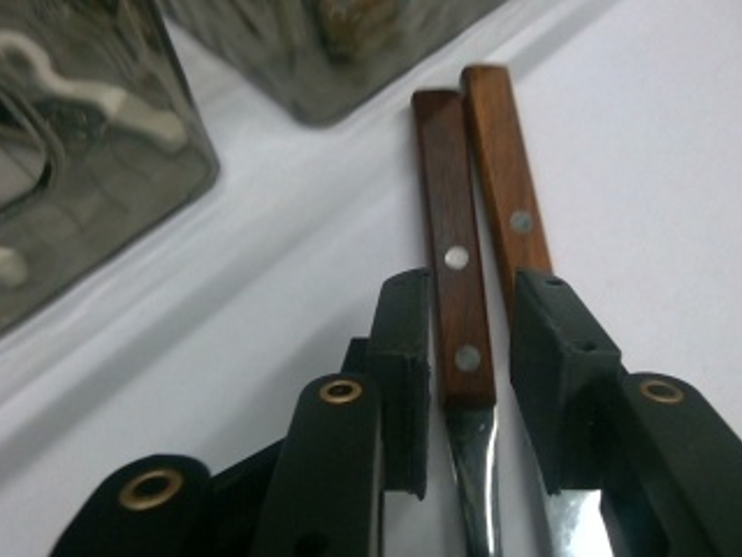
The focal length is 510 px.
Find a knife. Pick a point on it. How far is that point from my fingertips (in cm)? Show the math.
Where the fingertips would meet: at (469, 312), depth ≈ 11.4 cm
Knife: at (462, 342), depth ≈ 12.1 cm
Forward = object depth - fingertip depth = 12.1 - 11.4 = 0.7 cm
Right of the fingertips ≈ -0.1 cm
Down from the fingertips ≈ 0.8 cm
Total distance = √(forward² + right² + down²) = √(0.7² + (-0.1)² + 0.8²) = 1.1 cm
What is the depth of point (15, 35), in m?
0.08
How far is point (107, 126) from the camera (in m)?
0.11
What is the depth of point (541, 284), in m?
0.09
